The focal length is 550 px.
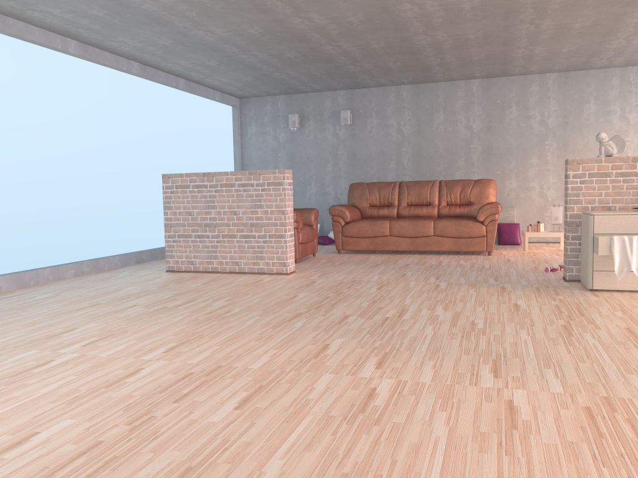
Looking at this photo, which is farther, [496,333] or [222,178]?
[222,178]

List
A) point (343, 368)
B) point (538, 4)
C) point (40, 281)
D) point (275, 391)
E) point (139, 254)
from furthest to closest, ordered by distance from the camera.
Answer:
1. point (139, 254)
2. point (40, 281)
3. point (538, 4)
4. point (343, 368)
5. point (275, 391)

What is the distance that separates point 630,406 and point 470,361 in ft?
2.35

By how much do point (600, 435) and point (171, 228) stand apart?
4.87 meters

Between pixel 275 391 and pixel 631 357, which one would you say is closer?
pixel 275 391

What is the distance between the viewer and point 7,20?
499cm

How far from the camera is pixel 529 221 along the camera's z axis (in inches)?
324

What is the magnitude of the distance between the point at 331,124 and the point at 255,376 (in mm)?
7053

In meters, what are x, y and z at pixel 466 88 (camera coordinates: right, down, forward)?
(2.24, -2.27, 8.35)

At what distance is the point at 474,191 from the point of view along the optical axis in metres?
7.45

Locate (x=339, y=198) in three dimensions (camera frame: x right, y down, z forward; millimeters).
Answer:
(344, -672, 9102)

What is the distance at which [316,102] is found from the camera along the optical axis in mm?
9078

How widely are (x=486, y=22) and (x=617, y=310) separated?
3229 millimetres

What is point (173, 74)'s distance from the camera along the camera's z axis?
297 inches

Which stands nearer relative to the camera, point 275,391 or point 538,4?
point 275,391

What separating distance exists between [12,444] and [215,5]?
4.05m

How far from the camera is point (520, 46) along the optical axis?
6474mm

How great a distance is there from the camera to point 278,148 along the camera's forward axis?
368 inches

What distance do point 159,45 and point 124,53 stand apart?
577 millimetres

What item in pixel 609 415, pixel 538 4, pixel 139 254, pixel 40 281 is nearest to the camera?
pixel 609 415

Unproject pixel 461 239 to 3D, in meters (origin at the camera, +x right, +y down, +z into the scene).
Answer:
(1.77, 0.00, 6.87)

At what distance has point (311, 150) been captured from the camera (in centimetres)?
918

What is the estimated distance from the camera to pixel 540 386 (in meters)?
2.25
